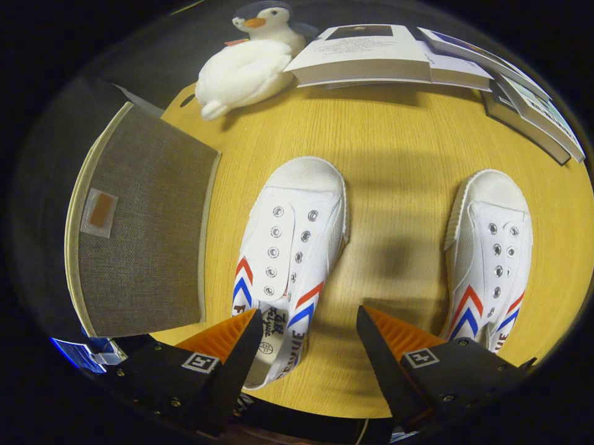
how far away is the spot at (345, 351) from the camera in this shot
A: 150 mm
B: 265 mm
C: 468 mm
A: 150 mm
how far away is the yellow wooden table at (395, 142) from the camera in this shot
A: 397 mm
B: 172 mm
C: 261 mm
B: 172 mm
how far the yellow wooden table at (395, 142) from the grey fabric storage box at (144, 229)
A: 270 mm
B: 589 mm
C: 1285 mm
A: 270 mm
